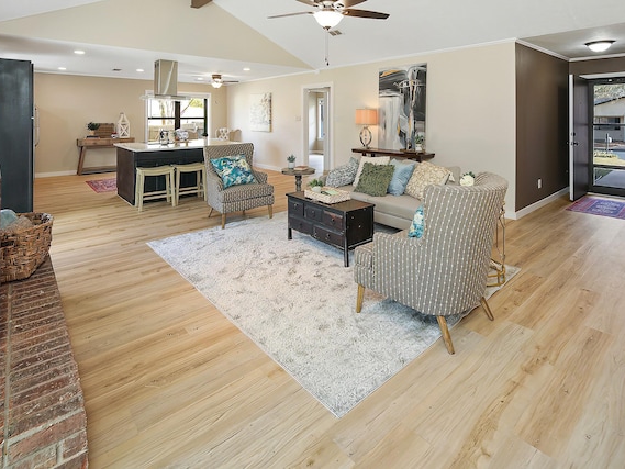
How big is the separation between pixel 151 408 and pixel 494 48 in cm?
574

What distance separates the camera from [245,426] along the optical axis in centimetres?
185

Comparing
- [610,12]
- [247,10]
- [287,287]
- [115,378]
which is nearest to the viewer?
[115,378]

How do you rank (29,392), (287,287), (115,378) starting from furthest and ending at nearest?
1. (287,287)
2. (115,378)
3. (29,392)

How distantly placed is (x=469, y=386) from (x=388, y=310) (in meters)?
0.90

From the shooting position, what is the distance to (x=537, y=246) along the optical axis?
4.38 metres

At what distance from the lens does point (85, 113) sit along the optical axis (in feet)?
32.4

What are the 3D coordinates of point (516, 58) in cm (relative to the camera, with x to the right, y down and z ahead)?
(266, -228, 524)

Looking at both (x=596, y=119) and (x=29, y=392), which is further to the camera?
(x=596, y=119)

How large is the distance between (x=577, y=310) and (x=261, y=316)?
89.4 inches

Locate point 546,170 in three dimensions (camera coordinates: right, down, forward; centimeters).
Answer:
(368, -100, 632)

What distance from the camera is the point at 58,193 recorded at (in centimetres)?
742

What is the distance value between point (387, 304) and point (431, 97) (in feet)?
14.3

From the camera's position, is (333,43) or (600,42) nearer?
(600,42)

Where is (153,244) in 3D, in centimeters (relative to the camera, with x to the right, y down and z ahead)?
(-176, 11, 454)

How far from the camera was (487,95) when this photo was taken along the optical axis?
18.2 feet

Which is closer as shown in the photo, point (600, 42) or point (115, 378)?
point (115, 378)

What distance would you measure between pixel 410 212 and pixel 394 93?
3.39m

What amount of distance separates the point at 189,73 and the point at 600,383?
909 cm

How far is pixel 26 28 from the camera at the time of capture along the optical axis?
5.03 meters

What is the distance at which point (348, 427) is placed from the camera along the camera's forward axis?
1.83 metres

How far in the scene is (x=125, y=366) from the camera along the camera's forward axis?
2.32 m

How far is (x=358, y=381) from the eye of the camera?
215cm
